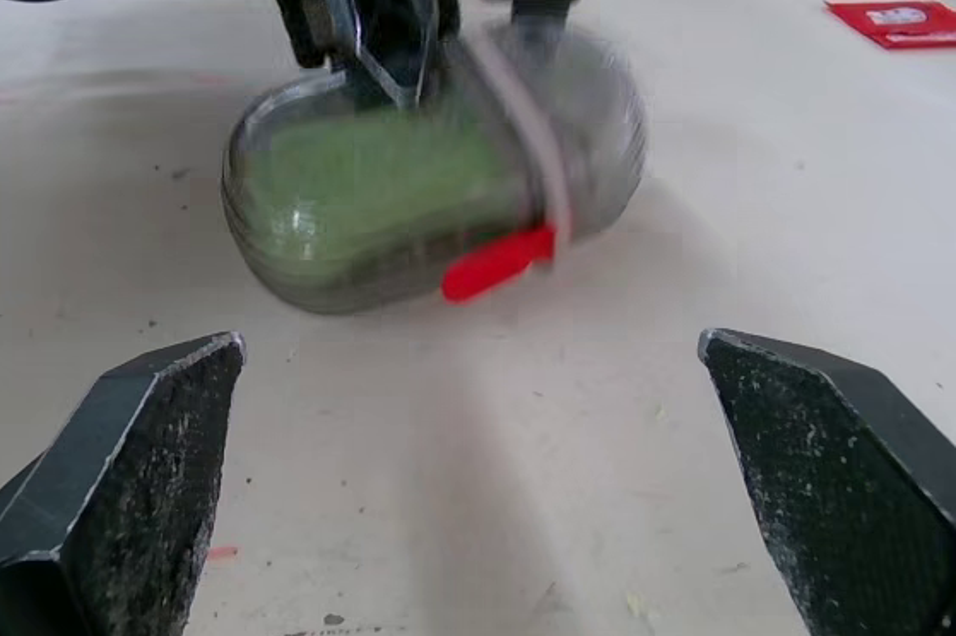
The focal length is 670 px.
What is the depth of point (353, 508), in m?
0.155
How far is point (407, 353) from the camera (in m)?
0.191
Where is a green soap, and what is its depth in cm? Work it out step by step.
Location: (342, 187)
Opposite edges: (247, 221), (497, 150)
Span in the image = √((497 − 247)² + (221 − 150)²) = 260 px
True span ≈ 6.8 cm
Depth = focal length × true span / span in the image = 670 × 6.8 / 260 = 17.5 cm
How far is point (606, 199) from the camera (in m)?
0.182
